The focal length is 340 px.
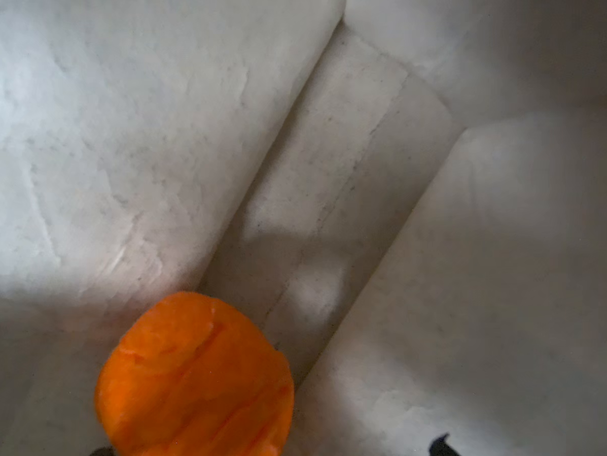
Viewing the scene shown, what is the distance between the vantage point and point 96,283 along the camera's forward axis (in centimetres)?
10.7

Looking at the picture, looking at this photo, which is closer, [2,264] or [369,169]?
[2,264]

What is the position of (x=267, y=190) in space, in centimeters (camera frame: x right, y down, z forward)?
(-1.6, -1.4, 15.1)

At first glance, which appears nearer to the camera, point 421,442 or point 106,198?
point 106,198

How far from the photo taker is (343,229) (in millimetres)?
152

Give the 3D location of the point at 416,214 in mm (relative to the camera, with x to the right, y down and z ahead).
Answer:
(47, -4, 154)

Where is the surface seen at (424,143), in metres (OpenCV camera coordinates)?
(0.048, -0.031, 0.152)

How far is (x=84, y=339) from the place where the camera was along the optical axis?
11.5cm

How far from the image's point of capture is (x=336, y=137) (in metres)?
0.151

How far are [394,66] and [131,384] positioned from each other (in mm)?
145

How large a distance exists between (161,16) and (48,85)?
2.9cm

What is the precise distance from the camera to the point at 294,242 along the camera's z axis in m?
0.152

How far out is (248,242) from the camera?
15.1 centimetres

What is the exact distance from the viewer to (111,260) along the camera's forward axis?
0.346 ft

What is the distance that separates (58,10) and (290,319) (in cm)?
12.4

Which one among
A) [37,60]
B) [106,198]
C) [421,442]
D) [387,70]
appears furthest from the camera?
[387,70]

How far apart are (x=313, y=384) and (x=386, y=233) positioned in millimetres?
70

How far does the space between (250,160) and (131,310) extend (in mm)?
68

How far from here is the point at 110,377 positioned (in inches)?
3.27

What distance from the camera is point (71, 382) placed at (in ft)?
0.391

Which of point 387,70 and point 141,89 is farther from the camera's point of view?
point 387,70

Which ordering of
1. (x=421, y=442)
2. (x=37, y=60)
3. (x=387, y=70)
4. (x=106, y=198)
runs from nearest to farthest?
(x=37, y=60)
(x=106, y=198)
(x=421, y=442)
(x=387, y=70)

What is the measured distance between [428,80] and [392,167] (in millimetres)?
31
